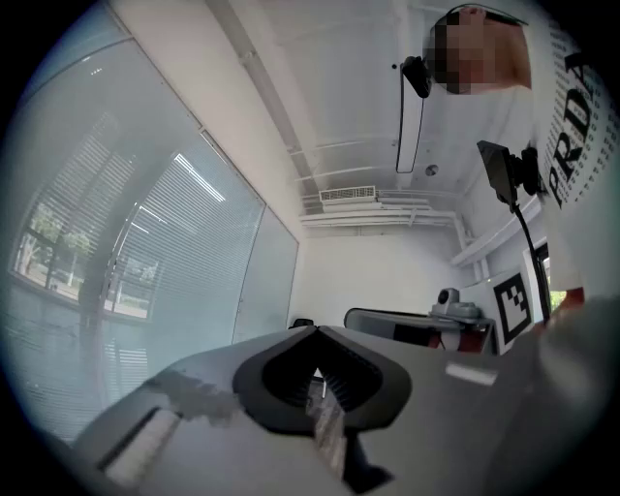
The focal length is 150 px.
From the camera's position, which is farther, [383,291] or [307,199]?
[307,199]

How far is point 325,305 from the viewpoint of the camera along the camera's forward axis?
261.8 centimetres

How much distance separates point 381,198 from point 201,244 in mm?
2878

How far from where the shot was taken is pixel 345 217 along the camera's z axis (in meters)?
2.832

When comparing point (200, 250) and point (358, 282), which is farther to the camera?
point (358, 282)

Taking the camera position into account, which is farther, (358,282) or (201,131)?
(358,282)

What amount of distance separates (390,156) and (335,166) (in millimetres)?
1028

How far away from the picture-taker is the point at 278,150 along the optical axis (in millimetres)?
2166

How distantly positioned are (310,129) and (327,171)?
3.011 feet

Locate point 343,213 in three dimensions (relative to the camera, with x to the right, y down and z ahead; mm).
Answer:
(589, -688, 2695)

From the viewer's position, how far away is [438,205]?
99.21 inches

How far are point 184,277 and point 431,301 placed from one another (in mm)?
3542

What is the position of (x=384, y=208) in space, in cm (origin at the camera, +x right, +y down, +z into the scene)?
(134.4, -77.1, 252.9)

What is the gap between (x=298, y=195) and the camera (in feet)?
9.822

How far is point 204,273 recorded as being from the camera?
1.109 metres

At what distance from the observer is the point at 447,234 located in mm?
2603

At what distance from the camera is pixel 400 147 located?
54.52 inches

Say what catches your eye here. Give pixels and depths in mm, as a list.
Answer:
- blinds (184, 252): 933 mm
